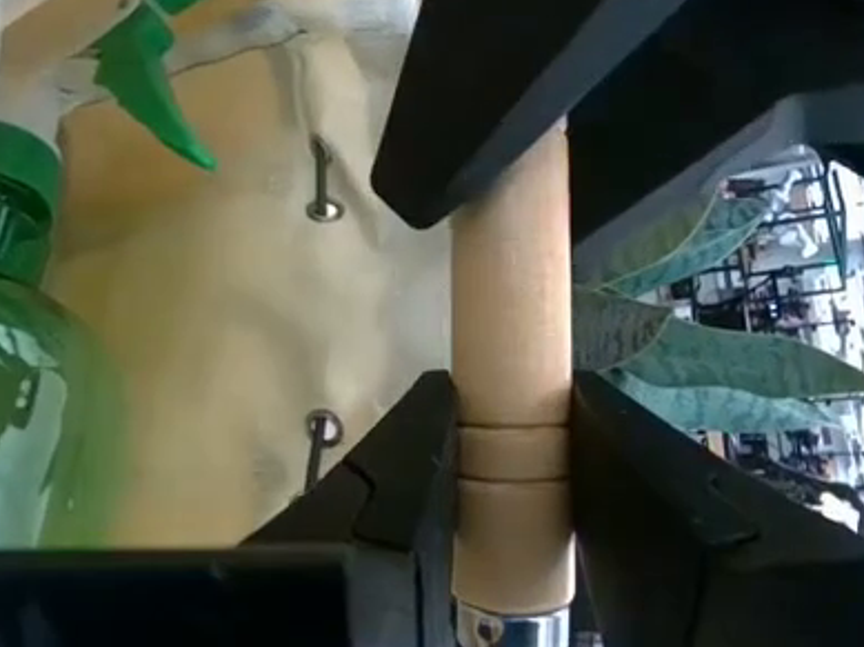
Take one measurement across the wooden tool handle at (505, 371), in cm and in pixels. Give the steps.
Physical size ≈ 1.6 cm
Endpoints: (454, 371), (569, 371)
Size in pixels = 569 − 454 = 115 px
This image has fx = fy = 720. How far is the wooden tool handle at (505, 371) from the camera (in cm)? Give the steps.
Distance = focal length × physical size / size in pixels = 720 × 1.6 / 115 = 10.0 cm
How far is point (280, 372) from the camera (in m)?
0.184
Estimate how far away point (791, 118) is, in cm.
11.7
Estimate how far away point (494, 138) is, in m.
0.088
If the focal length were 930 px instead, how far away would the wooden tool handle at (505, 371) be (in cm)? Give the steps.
Distance = focal length × physical size / size in pixels = 930 × 1.6 / 115 = 12.9 cm
